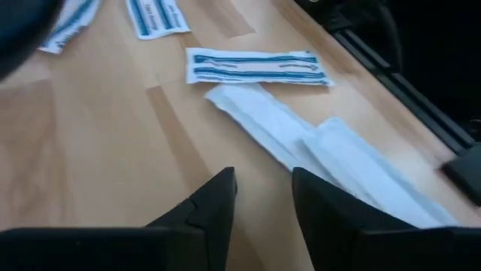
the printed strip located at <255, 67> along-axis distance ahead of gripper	63 millimetres
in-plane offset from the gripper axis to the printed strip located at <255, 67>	2 millimetres to the left and 45 millimetres up
